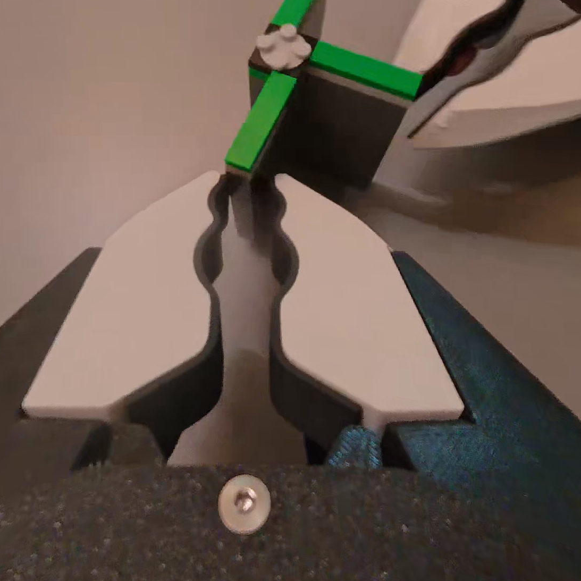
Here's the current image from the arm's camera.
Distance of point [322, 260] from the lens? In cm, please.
9.3 centimeters
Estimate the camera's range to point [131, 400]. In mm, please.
66 millimeters
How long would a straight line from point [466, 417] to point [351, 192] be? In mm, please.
127 millimeters
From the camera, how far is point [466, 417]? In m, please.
0.071 meters
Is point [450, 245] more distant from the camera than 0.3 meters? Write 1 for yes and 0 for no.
0
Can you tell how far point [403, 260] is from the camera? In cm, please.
9.6 centimeters
